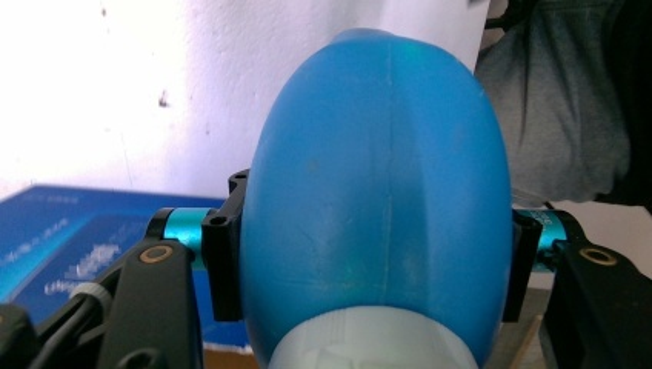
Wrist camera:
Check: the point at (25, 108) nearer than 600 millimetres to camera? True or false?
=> true
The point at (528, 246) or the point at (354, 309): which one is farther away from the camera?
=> point at (528, 246)
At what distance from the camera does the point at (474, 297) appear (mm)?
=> 67
